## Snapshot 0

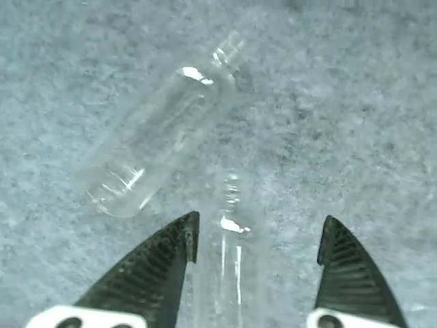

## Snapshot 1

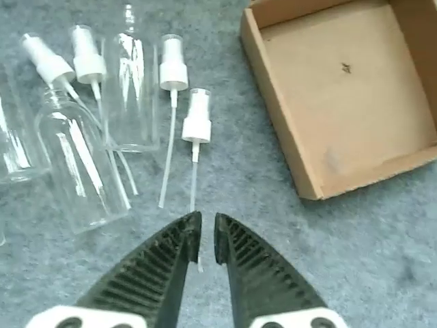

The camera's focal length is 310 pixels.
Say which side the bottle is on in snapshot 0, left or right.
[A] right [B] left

B

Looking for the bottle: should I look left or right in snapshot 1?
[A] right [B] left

B

